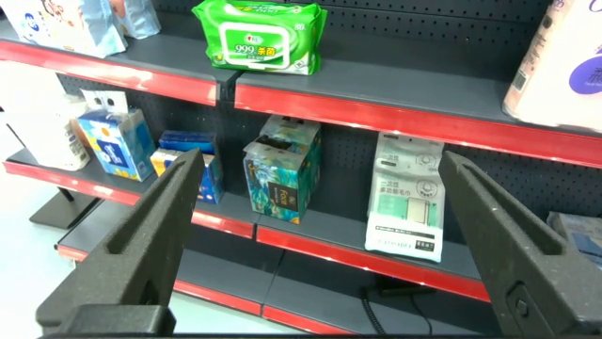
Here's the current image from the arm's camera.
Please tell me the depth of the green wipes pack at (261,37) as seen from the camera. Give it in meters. Measured from the camera, the green wipes pack at (261,37) is 0.485 meters away.
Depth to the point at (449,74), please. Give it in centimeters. The camera sees the point at (449,74) at a depth of 54.2 centimeters.
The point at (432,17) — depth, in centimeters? In camera coordinates, the point at (432,17) has a depth of 62.0 centimeters.
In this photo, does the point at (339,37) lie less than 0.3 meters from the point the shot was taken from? No
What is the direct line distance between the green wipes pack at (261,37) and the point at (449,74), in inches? From the green wipes pack at (261,37) to the point at (449,74) it is 13.0 inches.
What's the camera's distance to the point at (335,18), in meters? The distance between the lens and the point at (335,18) is 0.672 meters.
